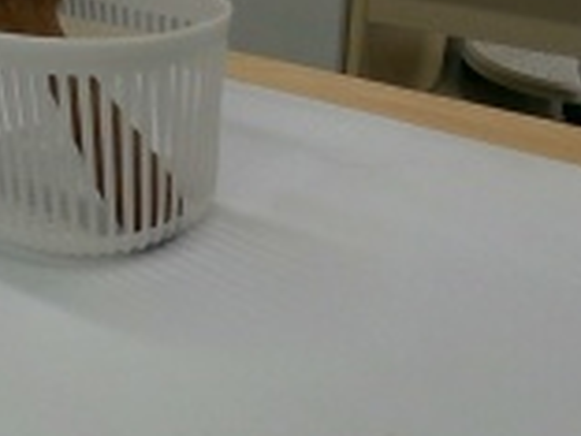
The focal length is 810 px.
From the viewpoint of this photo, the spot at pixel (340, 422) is 259 mm away.
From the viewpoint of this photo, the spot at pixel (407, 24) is 1566 mm away.
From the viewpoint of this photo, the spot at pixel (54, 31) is 338 mm away.
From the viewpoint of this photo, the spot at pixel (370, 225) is 362 mm away.
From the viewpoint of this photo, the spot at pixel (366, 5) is 1577 mm away.
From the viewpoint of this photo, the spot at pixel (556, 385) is 280 mm away.
